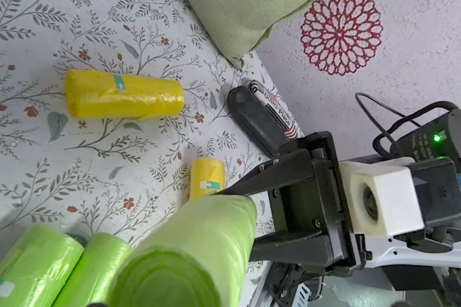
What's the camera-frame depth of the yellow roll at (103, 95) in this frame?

Approximately 0.326m

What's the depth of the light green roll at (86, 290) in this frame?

Approximately 0.258m

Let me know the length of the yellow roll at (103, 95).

Approximately 0.136m

